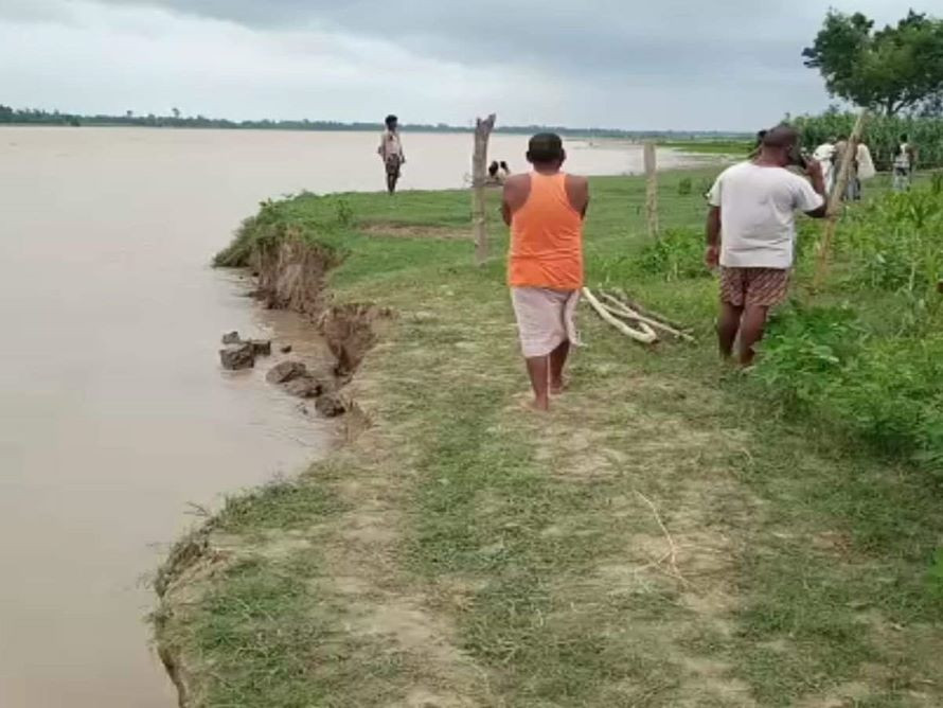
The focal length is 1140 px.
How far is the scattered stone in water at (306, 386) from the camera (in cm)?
946.1
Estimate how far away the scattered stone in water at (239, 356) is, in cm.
1047.7
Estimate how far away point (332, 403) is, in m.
8.55
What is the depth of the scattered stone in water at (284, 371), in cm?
982.0
